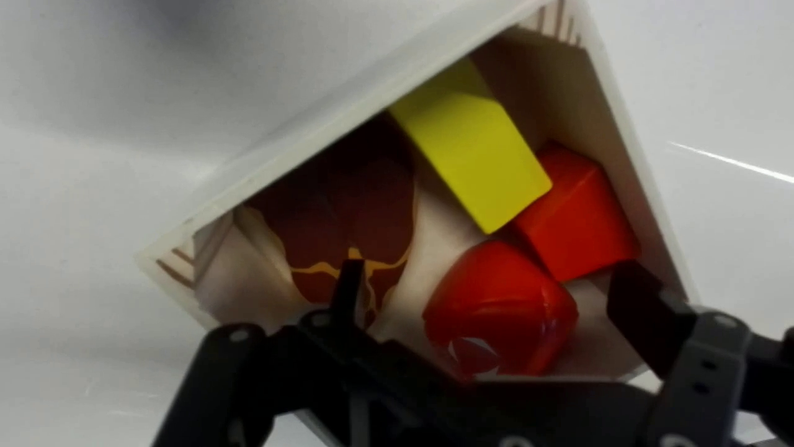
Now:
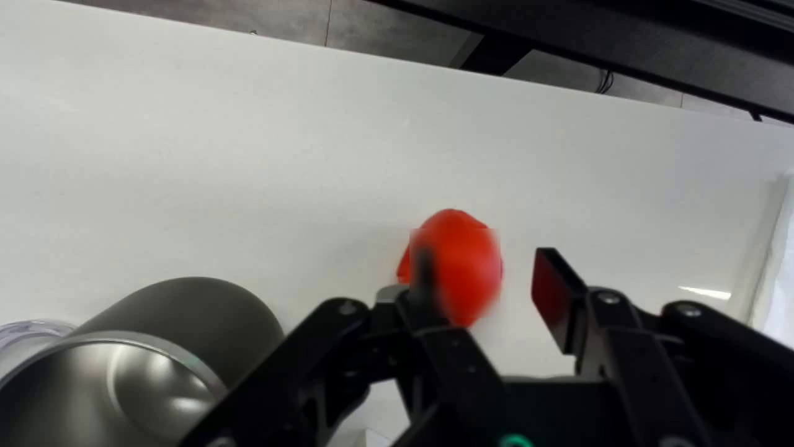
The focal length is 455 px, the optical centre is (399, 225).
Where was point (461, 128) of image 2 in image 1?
out of view
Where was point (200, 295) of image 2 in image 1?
out of view
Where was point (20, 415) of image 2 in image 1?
out of view
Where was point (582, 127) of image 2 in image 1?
out of view
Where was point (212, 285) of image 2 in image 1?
out of view
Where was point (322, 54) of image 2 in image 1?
out of view
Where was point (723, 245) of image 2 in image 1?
out of view
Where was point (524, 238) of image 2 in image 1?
out of view
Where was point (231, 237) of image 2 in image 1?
out of view
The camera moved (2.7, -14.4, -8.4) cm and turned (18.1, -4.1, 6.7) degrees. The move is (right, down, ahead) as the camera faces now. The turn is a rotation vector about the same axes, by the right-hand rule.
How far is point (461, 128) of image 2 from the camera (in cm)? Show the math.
In image 1: out of view, so can't triangulate
Depth ~ 25.4 cm
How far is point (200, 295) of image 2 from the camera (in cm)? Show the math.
In image 1: out of view, so can't triangulate
Depth ~ 19.4 cm
